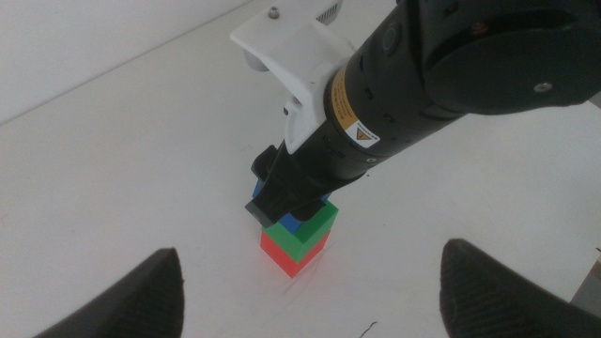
[request] Compute the distance between the fingertips and the yellow warning label located at <354, 124>. Measure in inches. Round it.
[reply] 4 in
